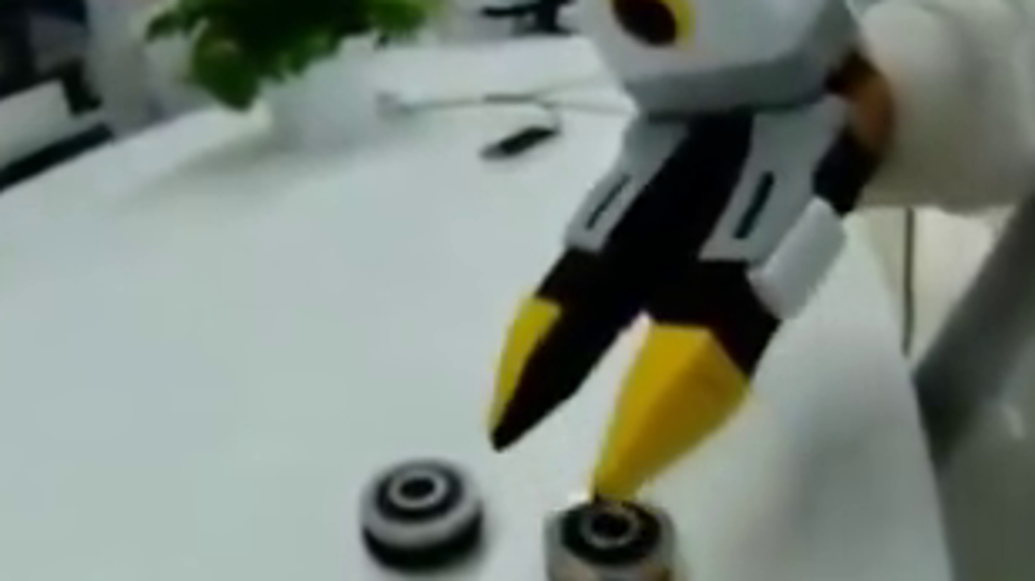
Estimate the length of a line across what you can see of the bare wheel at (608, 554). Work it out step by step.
True size ≈ 3.9 cm
Edge pixels: (546, 554), (673, 554)
Apparent size = 673 - 546 = 127 px
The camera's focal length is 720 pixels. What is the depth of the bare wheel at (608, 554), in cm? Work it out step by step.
Distance from the camera = focal length · true size / apparent size = 720 · 3.9 / 127 = 22.1 cm
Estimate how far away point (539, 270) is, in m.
0.439
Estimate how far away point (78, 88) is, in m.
2.236
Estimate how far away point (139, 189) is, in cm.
75.3
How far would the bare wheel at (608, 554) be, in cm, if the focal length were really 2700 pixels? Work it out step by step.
Distance from the camera = focal length · true size / apparent size = 2700 · 3.9 / 127 = 82.9 cm
